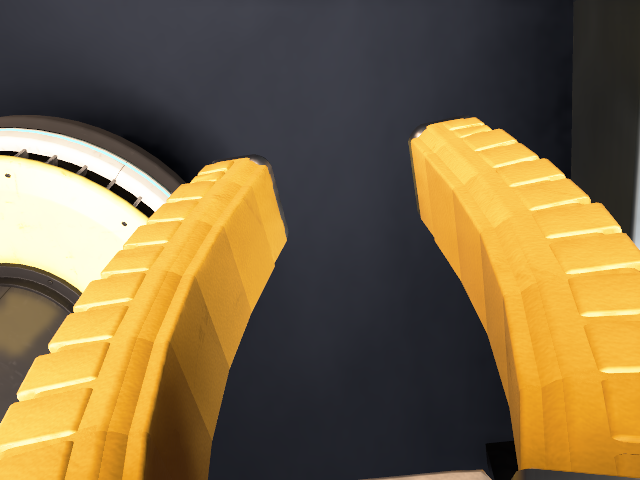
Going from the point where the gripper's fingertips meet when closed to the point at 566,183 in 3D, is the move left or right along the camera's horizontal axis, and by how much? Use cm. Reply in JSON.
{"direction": "right", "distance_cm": 4.0}

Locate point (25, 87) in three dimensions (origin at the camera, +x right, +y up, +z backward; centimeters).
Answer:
(-42.6, 22.1, -83.7)

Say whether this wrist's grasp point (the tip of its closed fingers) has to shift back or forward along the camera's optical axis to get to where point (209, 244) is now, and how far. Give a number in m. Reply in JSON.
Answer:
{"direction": "back", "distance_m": 0.041}

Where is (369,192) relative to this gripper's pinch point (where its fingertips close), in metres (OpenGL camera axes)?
(0.069, 0.059, -0.728)

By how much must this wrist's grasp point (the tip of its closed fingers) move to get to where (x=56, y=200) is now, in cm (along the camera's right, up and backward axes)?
(-29.0, 2.8, -45.4)

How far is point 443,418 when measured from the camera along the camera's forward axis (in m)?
1.13

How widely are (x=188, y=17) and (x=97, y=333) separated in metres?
0.76

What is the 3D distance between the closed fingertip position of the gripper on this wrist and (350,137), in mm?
700

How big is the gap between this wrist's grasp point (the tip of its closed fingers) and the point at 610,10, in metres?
0.12

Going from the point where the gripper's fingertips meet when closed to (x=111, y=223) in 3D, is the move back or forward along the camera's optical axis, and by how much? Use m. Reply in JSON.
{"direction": "forward", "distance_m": 0.467}

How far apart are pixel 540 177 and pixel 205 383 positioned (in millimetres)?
78

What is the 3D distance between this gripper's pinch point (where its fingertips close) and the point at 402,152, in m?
0.71

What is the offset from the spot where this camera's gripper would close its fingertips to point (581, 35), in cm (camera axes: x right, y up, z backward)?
(10.1, 7.0, -7.2)

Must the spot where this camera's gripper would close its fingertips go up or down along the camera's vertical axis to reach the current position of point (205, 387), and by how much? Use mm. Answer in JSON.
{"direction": "down", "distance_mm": 43}

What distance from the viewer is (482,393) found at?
1.09 metres

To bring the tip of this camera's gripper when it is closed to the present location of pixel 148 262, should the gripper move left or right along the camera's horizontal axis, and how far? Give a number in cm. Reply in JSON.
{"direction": "left", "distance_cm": 4.3}

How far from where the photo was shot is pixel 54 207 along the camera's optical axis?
62.5 cm

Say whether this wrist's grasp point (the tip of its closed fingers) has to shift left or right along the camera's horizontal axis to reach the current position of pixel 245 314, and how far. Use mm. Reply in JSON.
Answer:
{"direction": "left", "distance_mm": 26}

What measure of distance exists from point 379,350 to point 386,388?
0.309 feet

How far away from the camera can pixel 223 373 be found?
0.12 metres
